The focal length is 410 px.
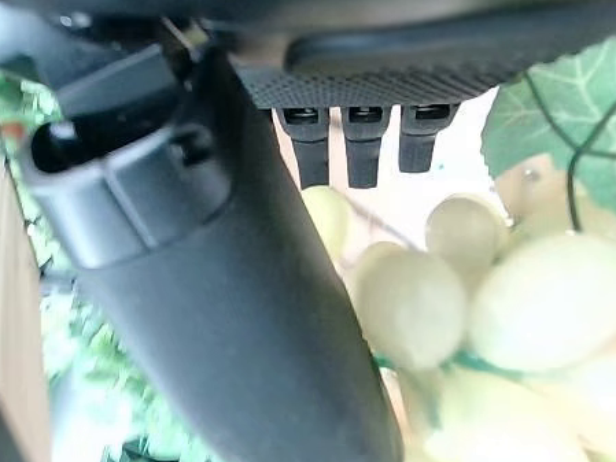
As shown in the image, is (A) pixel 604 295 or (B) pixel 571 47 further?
(A) pixel 604 295

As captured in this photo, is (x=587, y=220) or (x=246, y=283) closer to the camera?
(x=246, y=283)

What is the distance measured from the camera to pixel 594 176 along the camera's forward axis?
0.093 m

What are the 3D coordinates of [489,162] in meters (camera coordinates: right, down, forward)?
(0.044, -0.017, 0.102)

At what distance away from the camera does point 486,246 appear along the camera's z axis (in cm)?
9.7

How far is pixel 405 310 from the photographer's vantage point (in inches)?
3.54

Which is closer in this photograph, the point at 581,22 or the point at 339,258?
the point at 581,22

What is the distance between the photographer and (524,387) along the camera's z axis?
96 mm

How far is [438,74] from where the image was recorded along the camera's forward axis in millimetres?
76

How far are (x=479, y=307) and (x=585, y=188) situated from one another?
3.6 centimetres

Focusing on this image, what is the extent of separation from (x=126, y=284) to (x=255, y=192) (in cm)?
2.3

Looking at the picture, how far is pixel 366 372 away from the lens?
8.5 cm

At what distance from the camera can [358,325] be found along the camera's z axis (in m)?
0.088

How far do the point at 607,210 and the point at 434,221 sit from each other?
0.124 feet

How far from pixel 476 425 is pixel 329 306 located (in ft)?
0.171

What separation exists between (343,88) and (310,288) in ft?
0.150

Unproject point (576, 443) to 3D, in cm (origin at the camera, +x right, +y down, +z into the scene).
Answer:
(6.0, 4.8, 9.4)

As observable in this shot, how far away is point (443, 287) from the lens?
0.091 meters

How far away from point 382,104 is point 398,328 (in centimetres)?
5.6

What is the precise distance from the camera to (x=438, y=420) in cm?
9.9

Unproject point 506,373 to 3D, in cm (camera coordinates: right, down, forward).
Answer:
(4.7, 3.3, 9.8)
